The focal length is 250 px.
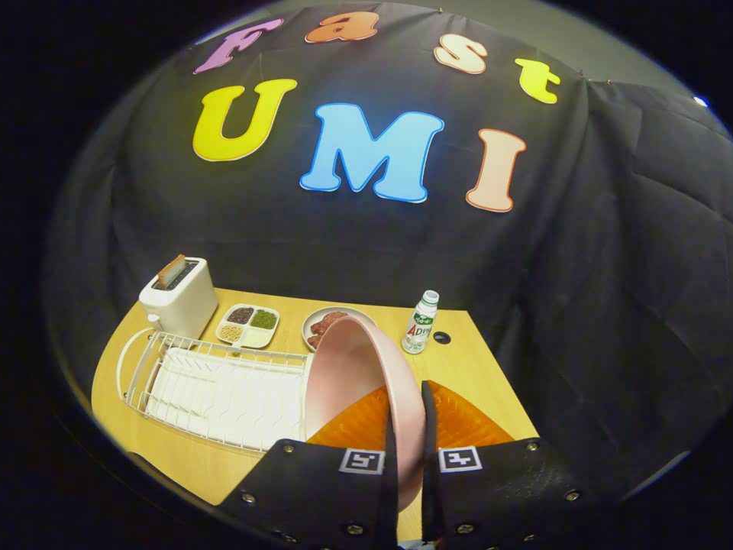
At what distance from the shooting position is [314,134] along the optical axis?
1.867 ft

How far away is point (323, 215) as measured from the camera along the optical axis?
0.69 meters

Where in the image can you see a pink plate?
[356, 367]

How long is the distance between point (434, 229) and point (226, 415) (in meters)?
0.77

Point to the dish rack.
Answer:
(222, 393)

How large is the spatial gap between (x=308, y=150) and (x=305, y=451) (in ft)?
2.33

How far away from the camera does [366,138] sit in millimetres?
580

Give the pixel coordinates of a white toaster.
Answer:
[179,298]

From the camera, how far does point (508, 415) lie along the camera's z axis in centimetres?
41.7

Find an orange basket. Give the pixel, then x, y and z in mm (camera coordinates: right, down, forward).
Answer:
(466, 419), at (39, 71, 83)

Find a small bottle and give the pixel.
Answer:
(420, 321)

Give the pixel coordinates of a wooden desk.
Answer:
(185,458)

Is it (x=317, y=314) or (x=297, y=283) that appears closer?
(x=317, y=314)

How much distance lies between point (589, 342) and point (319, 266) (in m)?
0.89

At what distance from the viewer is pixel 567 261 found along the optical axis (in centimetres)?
64.5

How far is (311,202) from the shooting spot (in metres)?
0.67

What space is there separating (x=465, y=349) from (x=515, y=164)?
678 mm

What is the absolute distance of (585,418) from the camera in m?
0.42

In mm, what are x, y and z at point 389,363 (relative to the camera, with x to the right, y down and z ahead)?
(10, 50, 117)

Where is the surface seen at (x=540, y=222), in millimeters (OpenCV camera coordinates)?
(602, -225, 713)

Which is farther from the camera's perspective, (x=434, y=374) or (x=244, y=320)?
(x=244, y=320)

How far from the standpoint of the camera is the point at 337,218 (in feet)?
2.27

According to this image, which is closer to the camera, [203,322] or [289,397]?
[289,397]
